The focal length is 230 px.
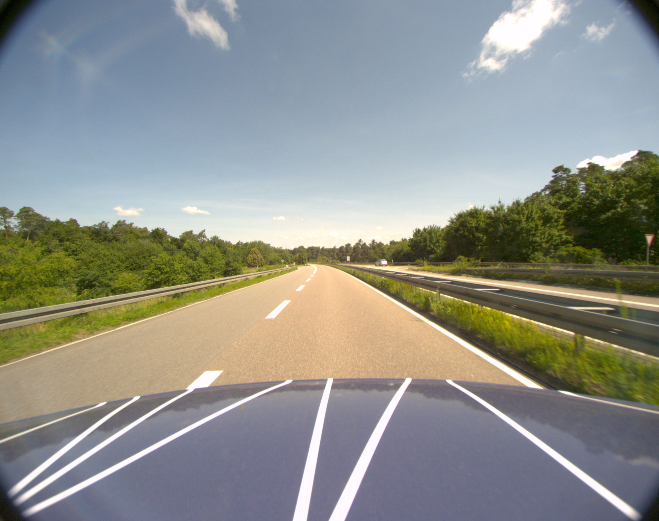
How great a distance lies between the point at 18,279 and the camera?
22.1m

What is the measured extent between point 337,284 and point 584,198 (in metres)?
32.0

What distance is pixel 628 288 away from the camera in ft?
25.9

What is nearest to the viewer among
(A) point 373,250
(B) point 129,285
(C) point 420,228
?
(B) point 129,285

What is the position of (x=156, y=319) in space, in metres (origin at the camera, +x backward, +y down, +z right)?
(-7.43, 1.82, -5.60)

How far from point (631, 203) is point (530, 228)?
908cm

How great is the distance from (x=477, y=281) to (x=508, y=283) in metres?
1.74

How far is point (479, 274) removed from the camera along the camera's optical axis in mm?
15521

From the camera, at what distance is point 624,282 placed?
7.97 metres

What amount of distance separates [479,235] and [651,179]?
14.5 metres

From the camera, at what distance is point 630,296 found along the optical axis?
24.9 feet

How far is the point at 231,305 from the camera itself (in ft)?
31.2

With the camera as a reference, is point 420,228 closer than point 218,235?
Yes

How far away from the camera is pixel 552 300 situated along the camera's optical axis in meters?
7.77

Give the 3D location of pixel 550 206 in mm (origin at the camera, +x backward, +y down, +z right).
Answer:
(-28365, -6963, 26889)

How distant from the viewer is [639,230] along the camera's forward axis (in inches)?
857

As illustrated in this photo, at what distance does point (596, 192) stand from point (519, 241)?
906 centimetres

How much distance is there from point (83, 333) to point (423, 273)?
72.7ft

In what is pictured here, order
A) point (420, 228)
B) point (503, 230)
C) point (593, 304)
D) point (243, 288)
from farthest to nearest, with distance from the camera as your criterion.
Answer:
point (420, 228)
point (503, 230)
point (243, 288)
point (593, 304)

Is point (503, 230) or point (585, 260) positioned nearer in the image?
point (585, 260)

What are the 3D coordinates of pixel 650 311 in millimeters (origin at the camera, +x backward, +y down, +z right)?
(-6000, 1250, 8298)

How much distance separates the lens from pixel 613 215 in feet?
73.6

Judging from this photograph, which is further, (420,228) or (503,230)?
(420,228)
